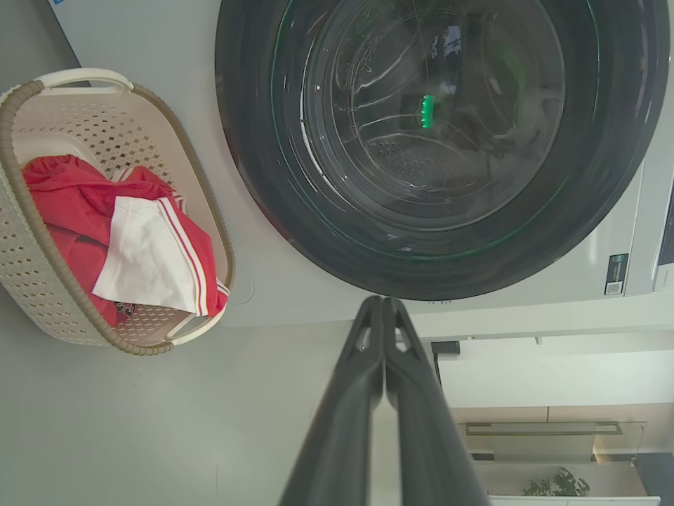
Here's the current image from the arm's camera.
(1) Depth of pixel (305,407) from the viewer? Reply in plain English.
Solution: About 36.7 inches.
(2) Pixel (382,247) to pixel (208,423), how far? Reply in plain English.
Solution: My estimate is 17.0 inches.
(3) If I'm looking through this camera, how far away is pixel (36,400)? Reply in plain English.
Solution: 14.2 inches, roughly.
